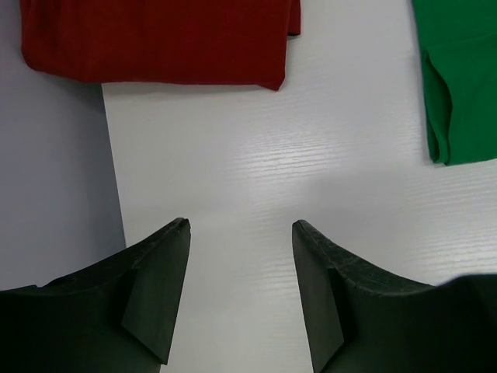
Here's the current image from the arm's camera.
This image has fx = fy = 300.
the green cloth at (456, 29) L-R distance from jaws (centimetres; use signs: + is right) ... +18.0
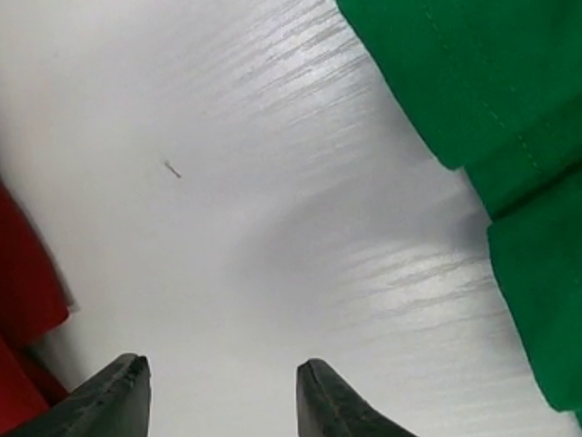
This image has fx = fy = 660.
the green cloth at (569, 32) L-R distance from jaws (centimetres; count right as positive) ... +6.9
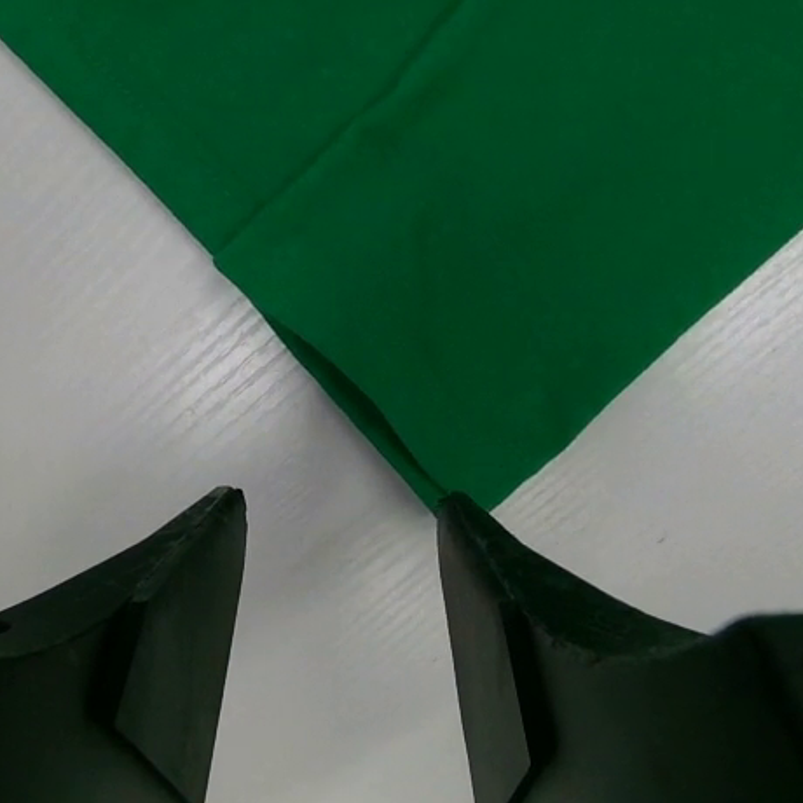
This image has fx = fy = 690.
the green cloth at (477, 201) L-R distance from jaws (centimetres; positive means right) ... +3.5
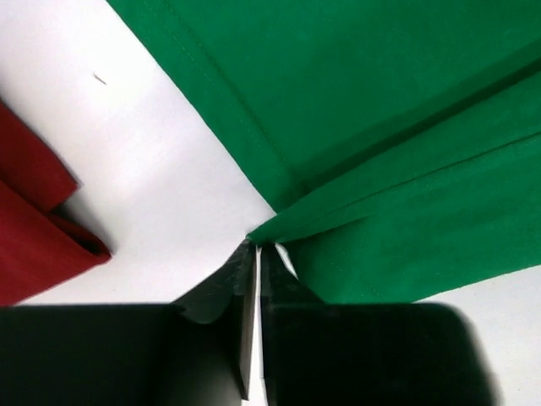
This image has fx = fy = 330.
the cloth at (46, 249) L-R distance from jaws (centimetres; count right as positive) ... -12.0
